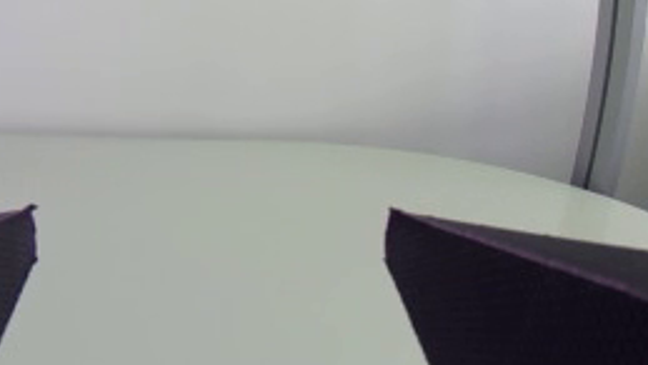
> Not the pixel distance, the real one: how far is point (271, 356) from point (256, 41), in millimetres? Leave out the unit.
513
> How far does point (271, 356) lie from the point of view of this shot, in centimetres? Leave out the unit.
37.3
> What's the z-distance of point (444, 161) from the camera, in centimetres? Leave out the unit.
77.3
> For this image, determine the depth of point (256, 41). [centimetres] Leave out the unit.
77.3
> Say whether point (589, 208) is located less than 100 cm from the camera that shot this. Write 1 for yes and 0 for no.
1
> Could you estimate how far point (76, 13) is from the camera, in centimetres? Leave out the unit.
69.7
